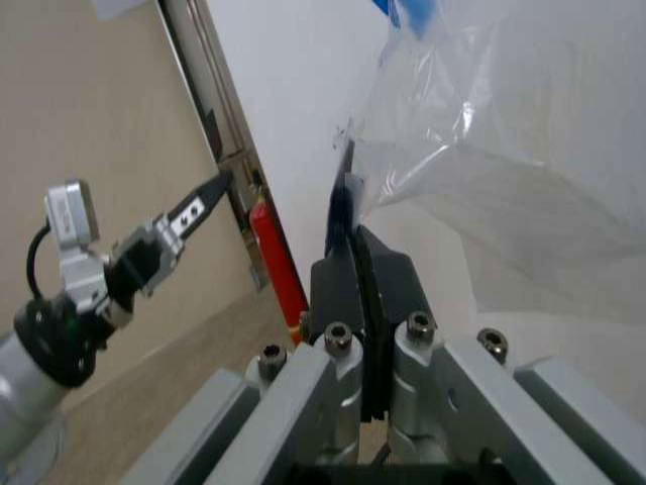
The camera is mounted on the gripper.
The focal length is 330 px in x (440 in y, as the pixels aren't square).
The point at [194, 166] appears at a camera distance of 202.5 centimeters.
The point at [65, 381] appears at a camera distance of 26.8 centimeters.
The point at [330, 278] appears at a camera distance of 11.4 centimeters.
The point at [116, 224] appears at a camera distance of 184.9 centimeters.
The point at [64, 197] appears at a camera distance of 26.6 centimeters.
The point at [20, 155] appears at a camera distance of 161.4 centimeters.
